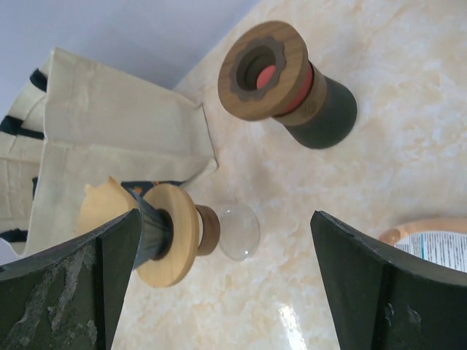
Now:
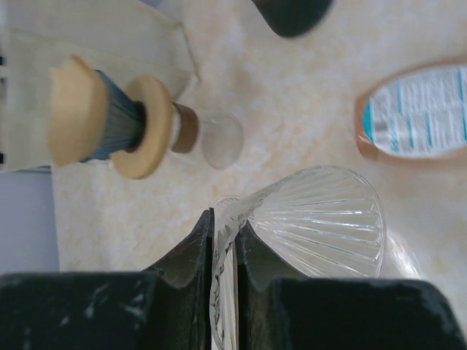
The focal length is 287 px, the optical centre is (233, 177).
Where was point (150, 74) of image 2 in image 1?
[172, 162]
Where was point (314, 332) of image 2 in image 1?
on the gripper
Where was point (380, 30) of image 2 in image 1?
[400, 163]
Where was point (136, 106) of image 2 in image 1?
[162, 215]
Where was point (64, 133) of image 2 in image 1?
hidden
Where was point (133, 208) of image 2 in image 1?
hidden
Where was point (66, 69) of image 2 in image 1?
[101, 189]
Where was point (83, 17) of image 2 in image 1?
[114, 110]
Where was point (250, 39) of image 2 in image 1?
[271, 137]
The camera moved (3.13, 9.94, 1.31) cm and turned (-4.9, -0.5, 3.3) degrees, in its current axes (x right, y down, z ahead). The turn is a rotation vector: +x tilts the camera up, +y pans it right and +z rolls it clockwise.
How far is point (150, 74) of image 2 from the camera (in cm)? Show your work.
In image 1: (172, 162)
Lens distortion: small
Without the rotation = (172, 162) rotated by (4.9, 0.5, -3.3) degrees = (173, 141)
Disparity in y = 141 - 74 = 67 px
Pixels from centre = 141 - 177 = -36 px
Depth = (focal length * move down - pixels from centre * move ahead) / disparity = (287 * 9.94 - (-36) * 1.31) / 67 = (2852.78 - (-47.16)) / 67 = 2899.94 / 67 = 43.3 cm
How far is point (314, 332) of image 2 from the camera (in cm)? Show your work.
In image 1: it moves with the camera, so can't triangulate
Estimated depth ~ 3.0 cm
